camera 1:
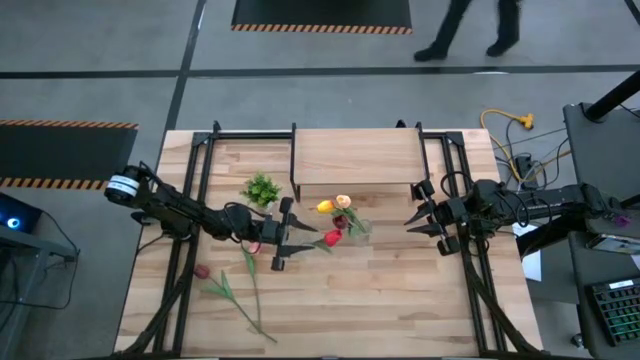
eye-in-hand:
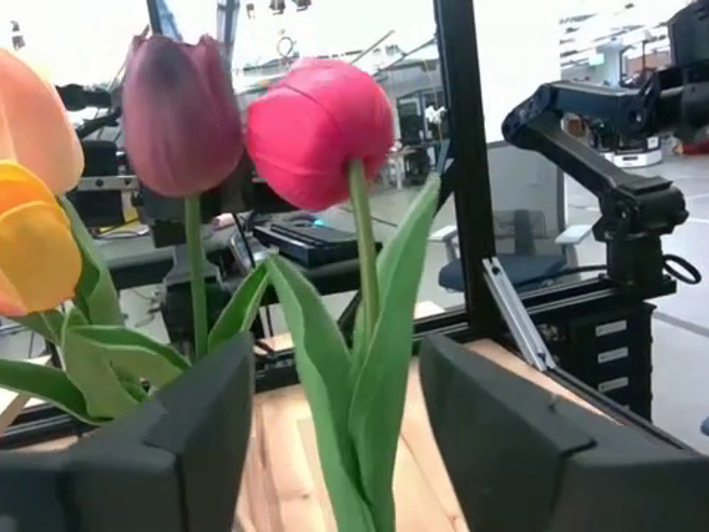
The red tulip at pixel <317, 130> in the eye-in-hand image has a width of 41 millimeters.
